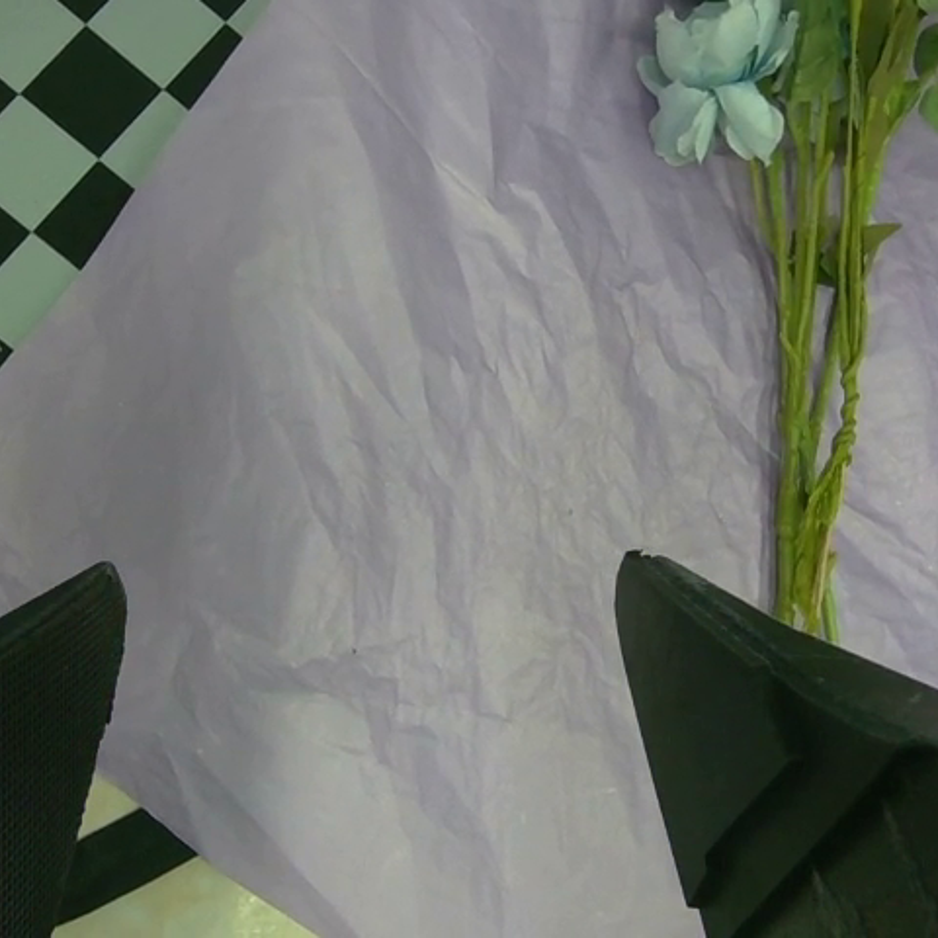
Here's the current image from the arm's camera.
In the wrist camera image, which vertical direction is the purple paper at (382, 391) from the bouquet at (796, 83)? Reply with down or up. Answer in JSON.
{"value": "down"}
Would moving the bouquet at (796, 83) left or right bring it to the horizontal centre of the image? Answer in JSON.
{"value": "left"}
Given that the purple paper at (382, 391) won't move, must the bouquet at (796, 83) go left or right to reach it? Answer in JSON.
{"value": "left"}
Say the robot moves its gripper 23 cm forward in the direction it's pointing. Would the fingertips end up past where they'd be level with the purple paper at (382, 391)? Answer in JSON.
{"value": true}
